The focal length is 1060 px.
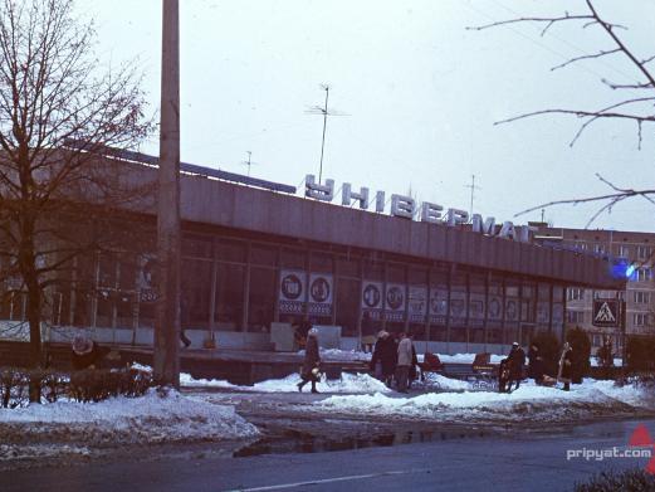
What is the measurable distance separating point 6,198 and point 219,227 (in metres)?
23.4

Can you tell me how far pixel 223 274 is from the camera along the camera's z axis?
42.4m

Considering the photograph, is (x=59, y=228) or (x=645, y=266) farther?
(x=59, y=228)

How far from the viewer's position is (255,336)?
4344 cm

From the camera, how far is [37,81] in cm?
1778

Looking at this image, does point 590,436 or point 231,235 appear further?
point 231,235

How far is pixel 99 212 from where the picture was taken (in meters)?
17.8

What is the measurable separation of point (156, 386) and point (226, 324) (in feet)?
82.5

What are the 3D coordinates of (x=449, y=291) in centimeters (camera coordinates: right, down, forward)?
(627, 233, 5466)

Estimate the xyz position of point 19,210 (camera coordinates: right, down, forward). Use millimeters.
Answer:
(-4983, -569, 17200)

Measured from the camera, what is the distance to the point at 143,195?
62.2ft

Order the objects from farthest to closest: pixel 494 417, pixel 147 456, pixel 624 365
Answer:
pixel 624 365 > pixel 494 417 > pixel 147 456

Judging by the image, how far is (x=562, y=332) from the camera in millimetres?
65258

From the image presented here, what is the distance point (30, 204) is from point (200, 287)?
79.2 feet

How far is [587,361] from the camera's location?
36.1m

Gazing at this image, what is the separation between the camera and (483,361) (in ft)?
128

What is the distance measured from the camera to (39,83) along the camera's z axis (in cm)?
1773

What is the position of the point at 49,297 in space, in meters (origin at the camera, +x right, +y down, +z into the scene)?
(-5.47, 1.01, 20.92)

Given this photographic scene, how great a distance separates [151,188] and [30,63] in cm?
300

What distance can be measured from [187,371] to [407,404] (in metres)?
9.51

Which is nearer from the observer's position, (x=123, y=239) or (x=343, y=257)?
(x=123, y=239)

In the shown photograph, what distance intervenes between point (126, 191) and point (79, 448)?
5437 millimetres

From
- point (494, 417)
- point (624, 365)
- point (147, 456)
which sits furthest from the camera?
point (624, 365)
